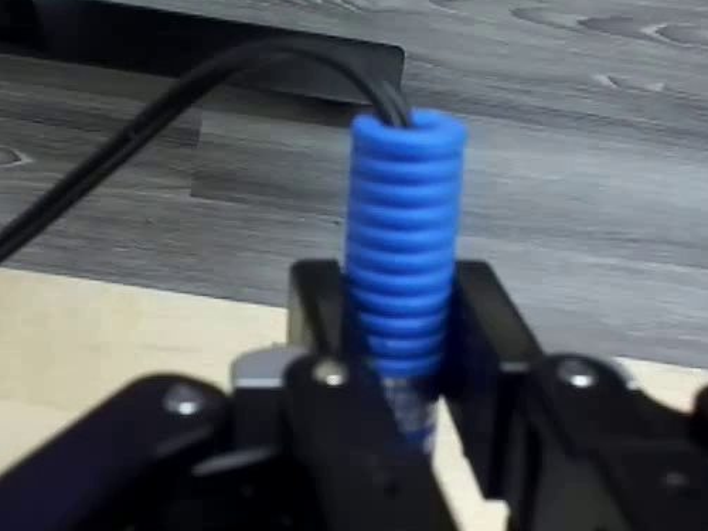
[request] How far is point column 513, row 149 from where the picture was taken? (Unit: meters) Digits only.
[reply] 1.334
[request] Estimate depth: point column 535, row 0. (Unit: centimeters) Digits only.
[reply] 136.6
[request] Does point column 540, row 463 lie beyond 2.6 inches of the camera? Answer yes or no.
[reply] yes
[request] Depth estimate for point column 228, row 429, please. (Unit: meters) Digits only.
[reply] 0.123
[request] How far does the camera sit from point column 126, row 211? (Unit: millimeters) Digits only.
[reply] 1276
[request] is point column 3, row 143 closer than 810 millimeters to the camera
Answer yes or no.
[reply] no
